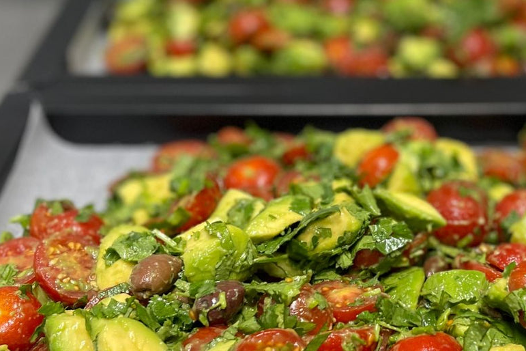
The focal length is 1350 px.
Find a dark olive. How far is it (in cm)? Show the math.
Position in the image: (155, 275)
Edges: (131, 288), (181, 261)
Size in the image = √((181 - 131)² + (288 - 261)²) = 57 px
Real size ≈ 1.9 cm
Distance from the camera = focal length · real size / size in the image = 1350 · 1.9 / 57 = 45.0 cm
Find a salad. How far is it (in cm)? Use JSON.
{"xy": [340, 5], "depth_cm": 74.1}
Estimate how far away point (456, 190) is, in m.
0.49
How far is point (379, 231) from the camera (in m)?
0.46
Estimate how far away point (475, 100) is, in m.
0.61
